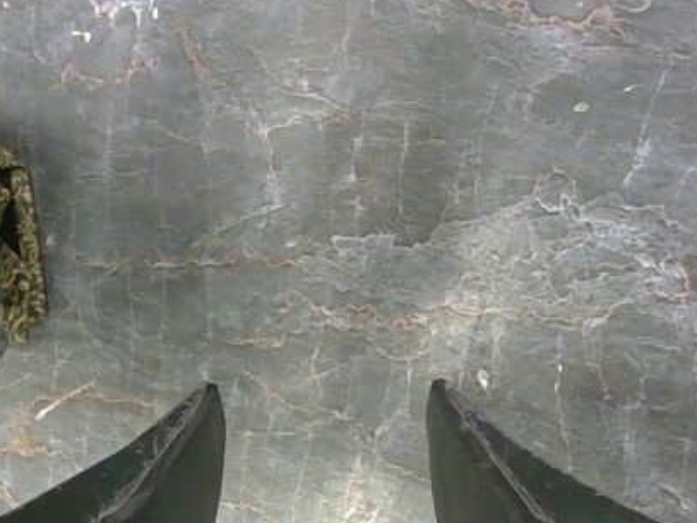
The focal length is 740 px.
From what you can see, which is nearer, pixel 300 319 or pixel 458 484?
pixel 458 484

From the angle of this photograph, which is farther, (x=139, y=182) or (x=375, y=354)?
(x=139, y=182)

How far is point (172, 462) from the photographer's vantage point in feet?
0.325

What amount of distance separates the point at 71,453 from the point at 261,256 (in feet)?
0.351

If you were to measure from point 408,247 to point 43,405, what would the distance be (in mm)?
154

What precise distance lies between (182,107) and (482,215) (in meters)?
0.110

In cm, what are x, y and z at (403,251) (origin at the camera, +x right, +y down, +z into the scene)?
(1.5, -0.3, 21.2)

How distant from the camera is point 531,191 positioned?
7.77 inches

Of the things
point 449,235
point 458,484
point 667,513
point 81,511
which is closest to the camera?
point 81,511

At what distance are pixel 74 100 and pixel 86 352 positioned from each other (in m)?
0.092

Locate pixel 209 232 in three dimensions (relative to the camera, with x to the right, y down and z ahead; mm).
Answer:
(-45, -9, 242)

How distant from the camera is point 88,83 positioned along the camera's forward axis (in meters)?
0.269

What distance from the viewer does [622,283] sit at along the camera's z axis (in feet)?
0.610

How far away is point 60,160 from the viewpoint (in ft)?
0.895

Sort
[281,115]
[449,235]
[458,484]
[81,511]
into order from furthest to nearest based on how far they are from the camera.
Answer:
1. [281,115]
2. [449,235]
3. [458,484]
4. [81,511]

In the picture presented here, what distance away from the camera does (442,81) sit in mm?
210

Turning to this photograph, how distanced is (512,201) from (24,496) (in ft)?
0.688

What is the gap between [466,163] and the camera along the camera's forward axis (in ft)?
0.675

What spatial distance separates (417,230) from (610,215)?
5.2 cm

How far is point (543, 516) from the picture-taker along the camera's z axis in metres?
0.081

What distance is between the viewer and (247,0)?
241 millimetres

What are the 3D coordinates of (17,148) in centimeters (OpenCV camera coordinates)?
(-12.6, -4.3, 28.3)

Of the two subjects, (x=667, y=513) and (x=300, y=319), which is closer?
(x=667, y=513)
